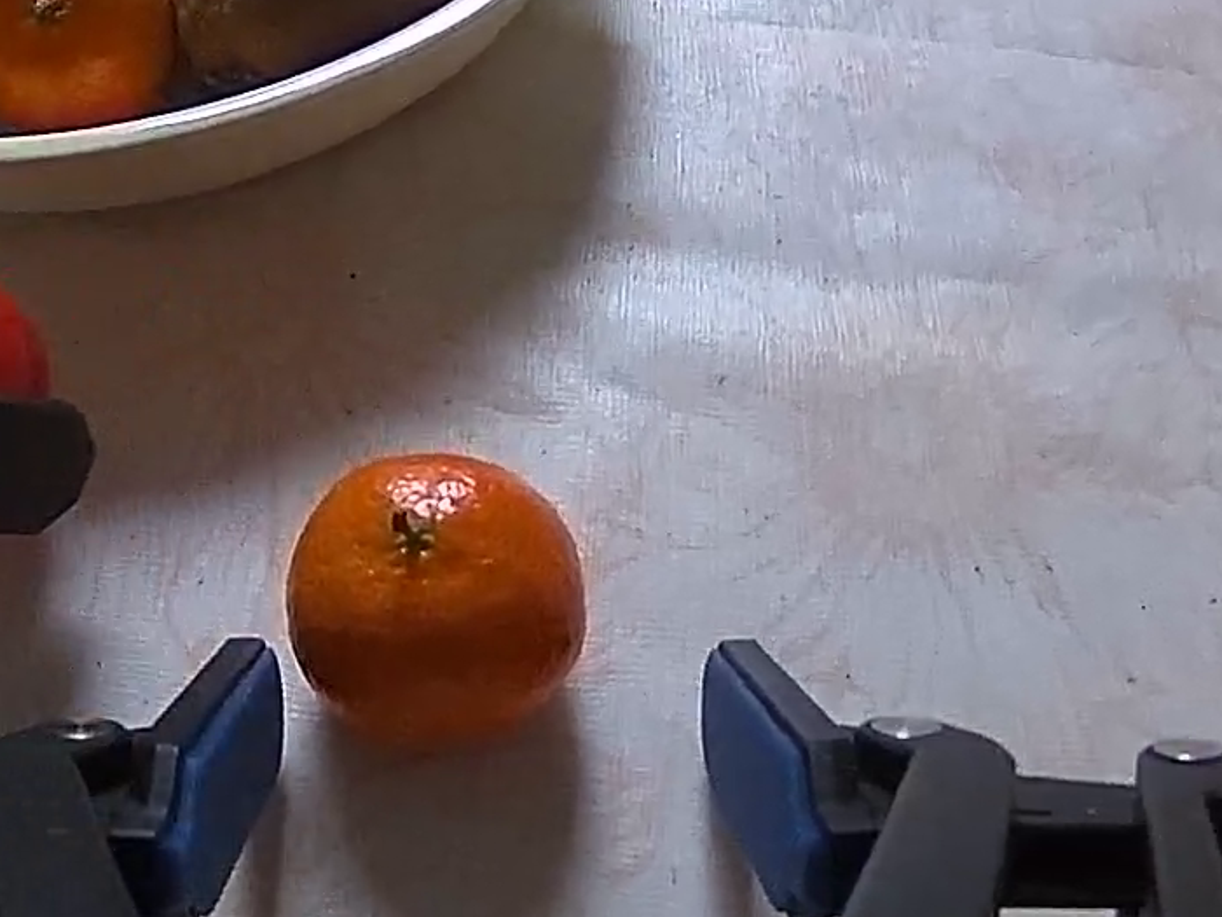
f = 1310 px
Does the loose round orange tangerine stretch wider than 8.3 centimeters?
Nope.
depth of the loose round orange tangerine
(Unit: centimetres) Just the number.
14.8
